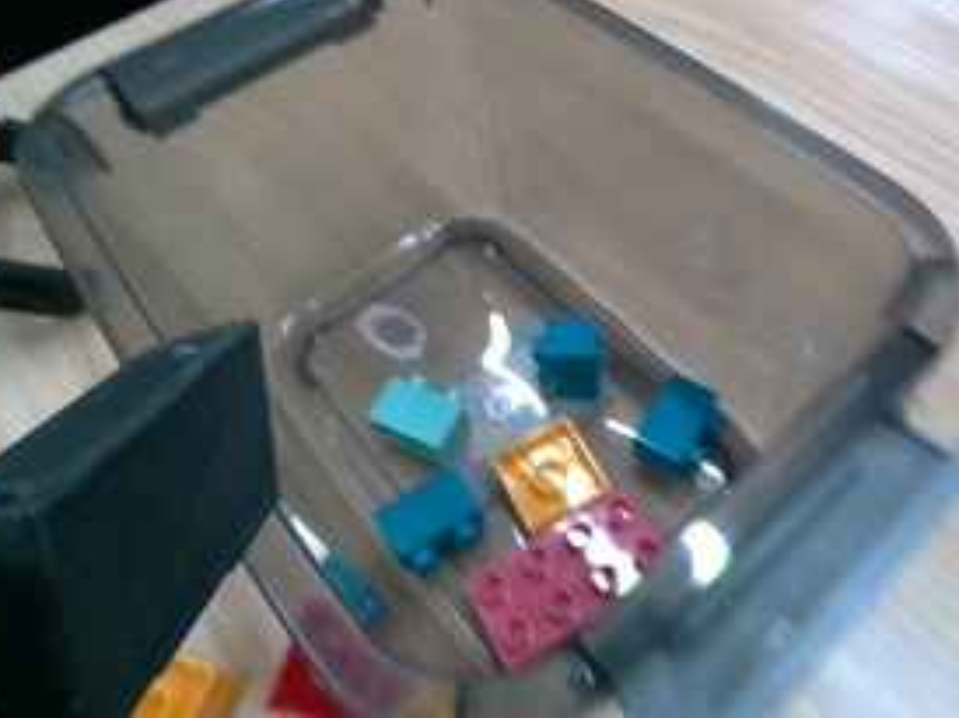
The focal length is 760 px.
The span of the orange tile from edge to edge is 3.3 centimeters.
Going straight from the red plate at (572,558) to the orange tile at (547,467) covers 3.4 centimeters.
